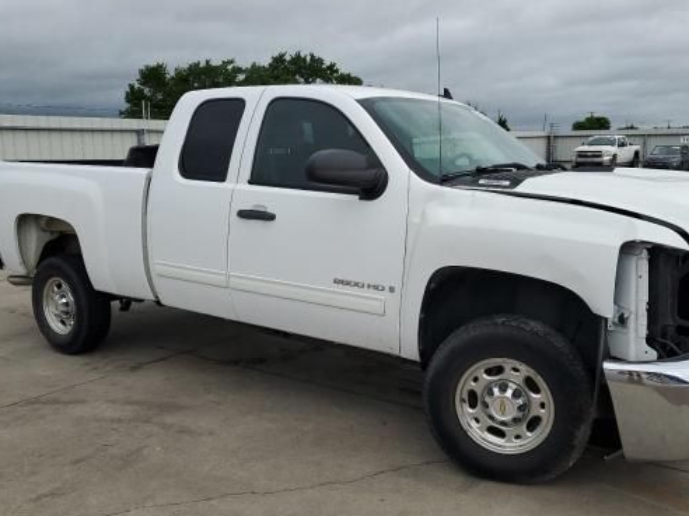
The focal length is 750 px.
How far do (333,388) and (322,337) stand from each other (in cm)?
95

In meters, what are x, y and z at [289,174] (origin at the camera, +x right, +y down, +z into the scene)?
(-0.32, -0.49, 4.42)

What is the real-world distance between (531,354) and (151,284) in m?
2.82

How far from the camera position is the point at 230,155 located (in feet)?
15.5

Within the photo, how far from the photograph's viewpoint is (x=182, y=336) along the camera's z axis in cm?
655

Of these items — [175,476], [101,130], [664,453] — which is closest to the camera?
[664,453]

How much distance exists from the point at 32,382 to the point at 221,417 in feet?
5.18

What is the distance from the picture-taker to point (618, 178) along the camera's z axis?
4.00 metres

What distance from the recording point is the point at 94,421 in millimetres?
4546

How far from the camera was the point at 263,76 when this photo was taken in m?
62.0

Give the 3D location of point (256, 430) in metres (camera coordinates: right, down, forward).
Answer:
(-0.51, 1.01, 4.40)

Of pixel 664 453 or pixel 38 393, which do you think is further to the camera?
pixel 38 393

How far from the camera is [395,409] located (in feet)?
15.7

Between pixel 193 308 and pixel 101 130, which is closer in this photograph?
pixel 193 308

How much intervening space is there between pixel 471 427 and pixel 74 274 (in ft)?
11.3

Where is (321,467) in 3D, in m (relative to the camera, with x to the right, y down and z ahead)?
(-0.12, 1.09, 3.88)

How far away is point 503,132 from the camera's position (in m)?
5.09

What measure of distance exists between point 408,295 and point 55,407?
246 cm

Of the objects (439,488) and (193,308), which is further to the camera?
(193,308)

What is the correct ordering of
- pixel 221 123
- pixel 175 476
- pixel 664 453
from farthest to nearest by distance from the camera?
pixel 221 123
pixel 175 476
pixel 664 453

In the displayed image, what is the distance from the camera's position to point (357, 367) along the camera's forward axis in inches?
222

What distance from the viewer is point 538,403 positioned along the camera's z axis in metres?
3.47

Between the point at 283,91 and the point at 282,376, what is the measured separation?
204 centimetres
